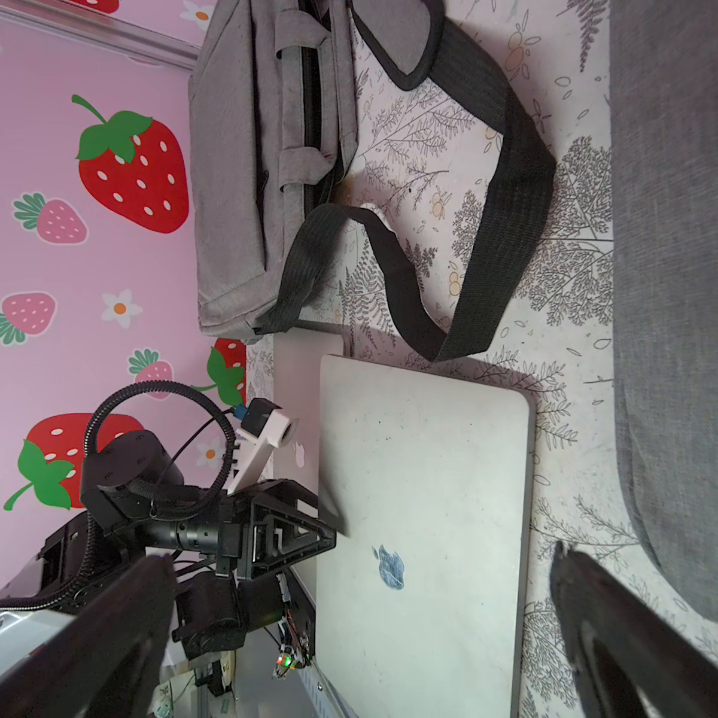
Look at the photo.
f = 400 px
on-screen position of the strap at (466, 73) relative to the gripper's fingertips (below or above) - above
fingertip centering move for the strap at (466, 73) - 2.6 inches right and 4.8 inches up
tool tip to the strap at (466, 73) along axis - 10.0 inches
